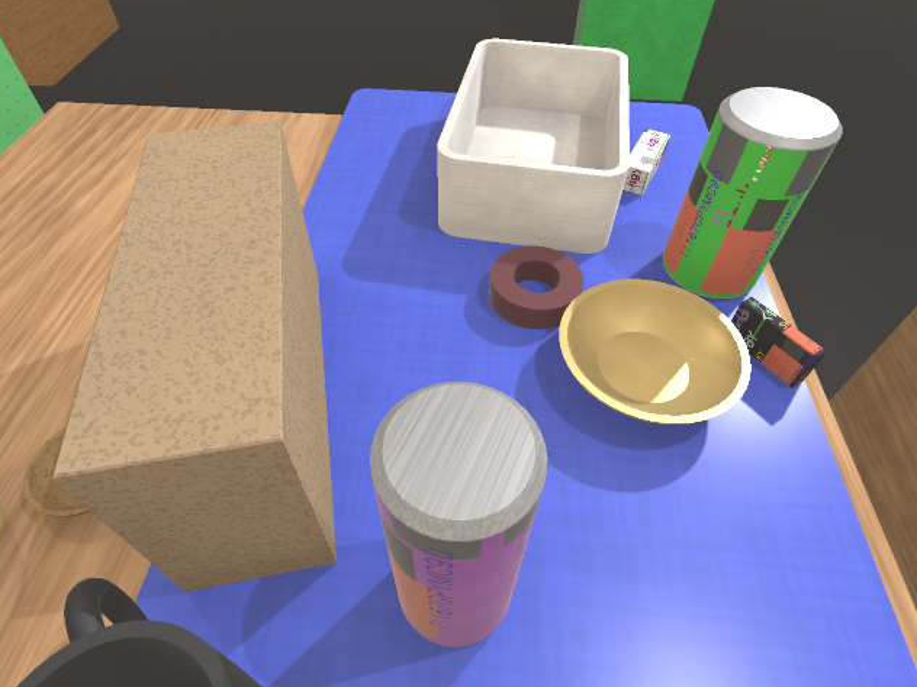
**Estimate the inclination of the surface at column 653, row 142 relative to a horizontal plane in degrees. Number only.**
1

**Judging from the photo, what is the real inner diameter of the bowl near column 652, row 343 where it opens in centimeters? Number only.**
10.0

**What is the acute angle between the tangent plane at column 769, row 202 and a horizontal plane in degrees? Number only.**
90

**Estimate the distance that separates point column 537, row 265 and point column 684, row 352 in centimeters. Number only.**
11.2

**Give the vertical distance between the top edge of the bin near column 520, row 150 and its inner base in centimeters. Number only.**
6.0

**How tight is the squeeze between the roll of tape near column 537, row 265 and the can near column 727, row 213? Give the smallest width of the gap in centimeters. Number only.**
6.8

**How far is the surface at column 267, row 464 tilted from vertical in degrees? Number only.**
0

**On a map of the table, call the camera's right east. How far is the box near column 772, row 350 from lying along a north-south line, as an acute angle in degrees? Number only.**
34

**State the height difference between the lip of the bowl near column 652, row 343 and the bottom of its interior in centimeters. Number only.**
2.1

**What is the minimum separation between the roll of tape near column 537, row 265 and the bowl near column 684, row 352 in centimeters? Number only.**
0.8

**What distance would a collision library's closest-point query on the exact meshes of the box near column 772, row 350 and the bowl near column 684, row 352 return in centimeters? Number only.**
1.5

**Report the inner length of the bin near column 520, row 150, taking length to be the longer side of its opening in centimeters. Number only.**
18.7

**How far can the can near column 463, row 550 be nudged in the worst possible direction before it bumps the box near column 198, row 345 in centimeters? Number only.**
3.2

